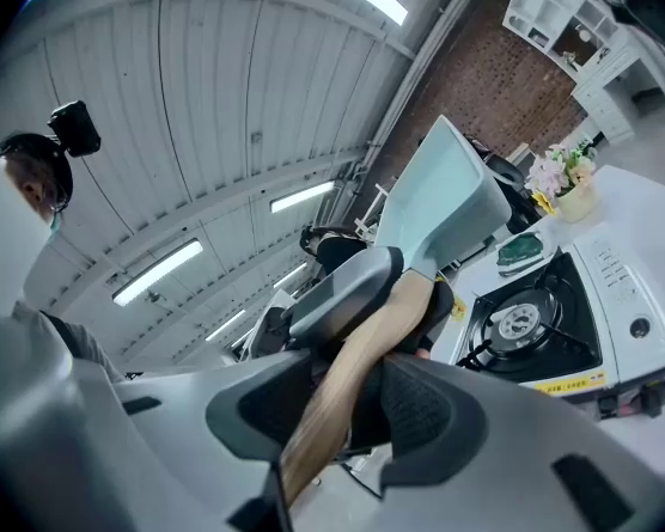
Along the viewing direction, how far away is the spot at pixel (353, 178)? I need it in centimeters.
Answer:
Roughly 362.7 cm.
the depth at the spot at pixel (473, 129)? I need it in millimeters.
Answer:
It's 1892 mm away.
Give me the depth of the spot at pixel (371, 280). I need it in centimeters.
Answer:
Looks like 10.0 cm.
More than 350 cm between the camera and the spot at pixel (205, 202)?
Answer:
no
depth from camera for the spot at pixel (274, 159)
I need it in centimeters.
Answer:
Somewhere near 228.2 cm.
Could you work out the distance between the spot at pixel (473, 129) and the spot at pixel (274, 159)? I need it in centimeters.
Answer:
Around 303.7 cm.
